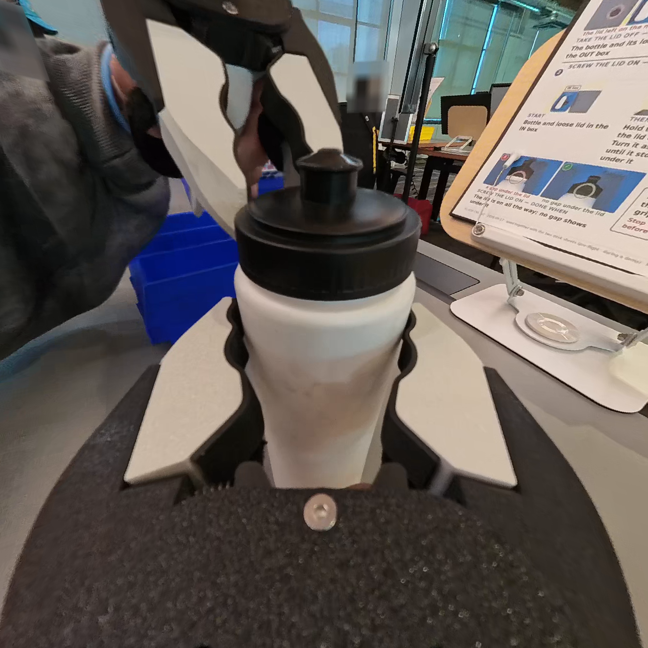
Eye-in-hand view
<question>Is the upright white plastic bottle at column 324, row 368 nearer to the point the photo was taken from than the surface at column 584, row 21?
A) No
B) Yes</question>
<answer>B)</answer>
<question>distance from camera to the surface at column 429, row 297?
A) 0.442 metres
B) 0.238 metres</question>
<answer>A)</answer>
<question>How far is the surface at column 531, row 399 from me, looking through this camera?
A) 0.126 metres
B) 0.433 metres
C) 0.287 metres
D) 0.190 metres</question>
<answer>C)</answer>
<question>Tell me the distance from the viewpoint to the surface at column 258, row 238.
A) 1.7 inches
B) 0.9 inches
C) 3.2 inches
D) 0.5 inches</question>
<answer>C)</answer>
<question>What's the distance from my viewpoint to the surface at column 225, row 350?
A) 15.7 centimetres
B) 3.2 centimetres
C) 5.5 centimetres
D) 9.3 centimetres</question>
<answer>D)</answer>
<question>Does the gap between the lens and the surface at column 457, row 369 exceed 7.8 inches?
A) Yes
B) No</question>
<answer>B)</answer>
